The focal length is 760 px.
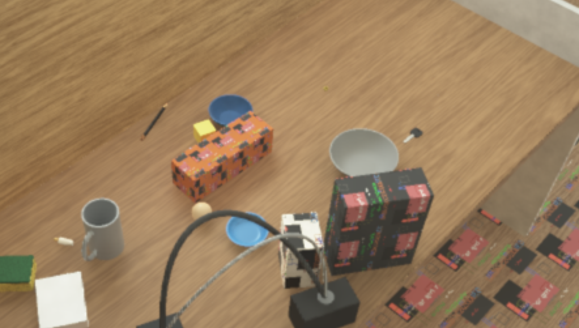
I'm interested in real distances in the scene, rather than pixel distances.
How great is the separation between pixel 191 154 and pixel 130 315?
0.352m

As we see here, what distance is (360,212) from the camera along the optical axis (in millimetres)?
1307

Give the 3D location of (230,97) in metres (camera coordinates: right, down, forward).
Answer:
(-0.132, -0.150, 1.714)

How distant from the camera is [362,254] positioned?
1408mm

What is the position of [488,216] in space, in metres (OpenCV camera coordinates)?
(0.616, 0.163, 2.389)

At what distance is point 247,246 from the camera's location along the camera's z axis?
1457 millimetres

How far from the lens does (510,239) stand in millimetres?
2333

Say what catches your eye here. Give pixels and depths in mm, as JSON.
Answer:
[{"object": "box", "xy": [375, 220], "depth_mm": 1335}, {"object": "sponge", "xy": [8, 273], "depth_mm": 1356}]

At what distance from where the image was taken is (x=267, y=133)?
1.587m

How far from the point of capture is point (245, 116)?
1.611 m

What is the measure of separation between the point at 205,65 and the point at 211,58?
0.96 inches

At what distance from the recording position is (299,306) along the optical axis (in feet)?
4.296

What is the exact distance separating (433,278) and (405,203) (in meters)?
0.962

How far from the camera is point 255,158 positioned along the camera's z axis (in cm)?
161.1
